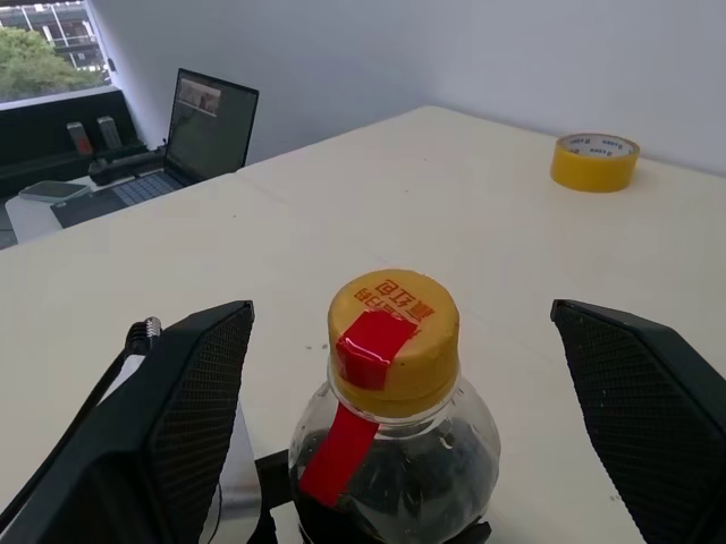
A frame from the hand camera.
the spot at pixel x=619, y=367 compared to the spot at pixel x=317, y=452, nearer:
The spot at pixel x=619, y=367
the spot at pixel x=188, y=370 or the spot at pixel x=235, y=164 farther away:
The spot at pixel x=235, y=164
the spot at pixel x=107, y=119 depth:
1380mm
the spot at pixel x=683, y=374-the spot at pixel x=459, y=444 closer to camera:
The spot at pixel x=683, y=374
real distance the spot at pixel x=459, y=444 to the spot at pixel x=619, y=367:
50mm
